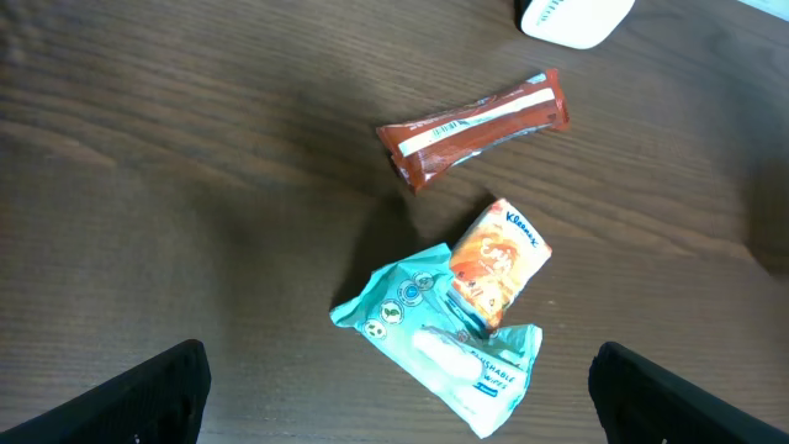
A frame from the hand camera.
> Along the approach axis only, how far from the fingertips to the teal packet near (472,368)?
Estimated 0.085 m.
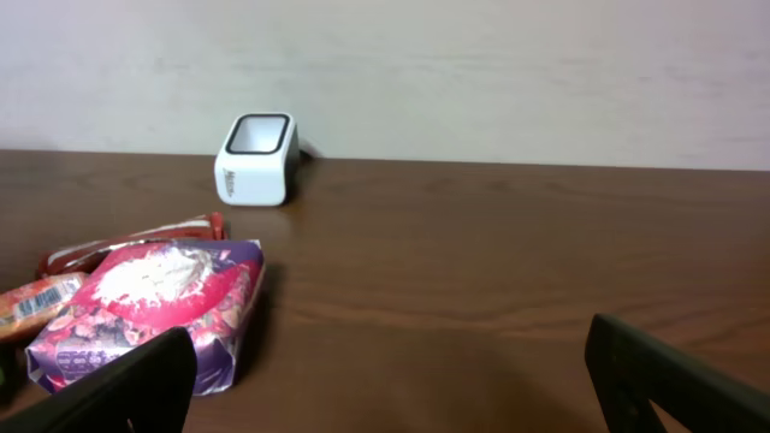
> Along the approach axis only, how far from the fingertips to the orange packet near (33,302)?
Estimated 0.165 m.
